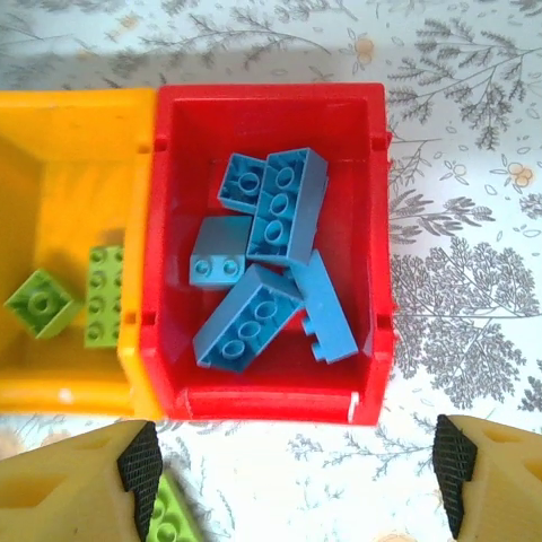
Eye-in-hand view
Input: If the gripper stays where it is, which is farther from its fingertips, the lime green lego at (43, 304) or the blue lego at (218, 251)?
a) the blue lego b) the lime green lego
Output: b
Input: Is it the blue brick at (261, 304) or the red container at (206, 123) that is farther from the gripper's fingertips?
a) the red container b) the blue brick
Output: a
